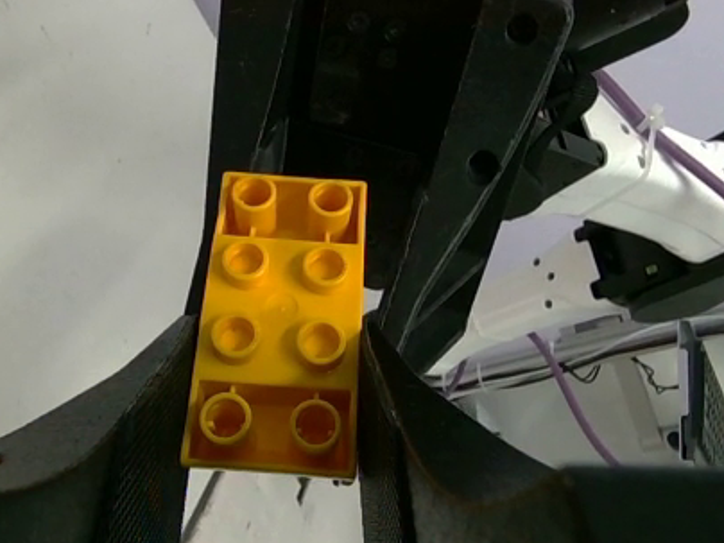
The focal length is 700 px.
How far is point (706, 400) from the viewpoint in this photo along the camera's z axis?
2.620 ft

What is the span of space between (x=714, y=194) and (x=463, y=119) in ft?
1.045

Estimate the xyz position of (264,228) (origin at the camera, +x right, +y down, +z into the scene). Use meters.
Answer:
(-0.021, -0.009, 0.148)

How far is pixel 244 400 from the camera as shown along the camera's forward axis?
0.123 metres

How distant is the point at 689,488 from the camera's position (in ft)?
0.116

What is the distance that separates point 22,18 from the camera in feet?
1.772

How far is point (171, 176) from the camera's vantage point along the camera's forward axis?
65.8 centimetres

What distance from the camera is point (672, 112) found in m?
0.813

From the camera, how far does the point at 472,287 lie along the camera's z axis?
0.210m

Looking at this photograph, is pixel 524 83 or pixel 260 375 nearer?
pixel 260 375

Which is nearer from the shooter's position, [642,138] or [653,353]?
[642,138]

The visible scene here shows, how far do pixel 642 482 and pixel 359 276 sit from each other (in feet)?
0.347

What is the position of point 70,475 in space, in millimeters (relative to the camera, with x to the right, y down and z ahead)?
(-29, 20, 68)

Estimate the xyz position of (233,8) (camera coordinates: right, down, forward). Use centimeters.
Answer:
(-3.2, -6.6, 17.1)

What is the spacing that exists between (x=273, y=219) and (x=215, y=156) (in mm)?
35

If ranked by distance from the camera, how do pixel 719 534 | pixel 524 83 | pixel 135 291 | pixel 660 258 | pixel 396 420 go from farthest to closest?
pixel 135 291 → pixel 660 258 → pixel 524 83 → pixel 396 420 → pixel 719 534

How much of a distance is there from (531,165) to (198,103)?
510 mm

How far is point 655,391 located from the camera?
963 mm

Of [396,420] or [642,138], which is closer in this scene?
[396,420]

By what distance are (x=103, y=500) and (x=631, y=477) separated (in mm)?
59

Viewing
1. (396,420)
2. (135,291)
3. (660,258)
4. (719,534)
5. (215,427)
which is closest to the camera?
(719,534)

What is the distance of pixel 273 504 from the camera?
25.22 inches
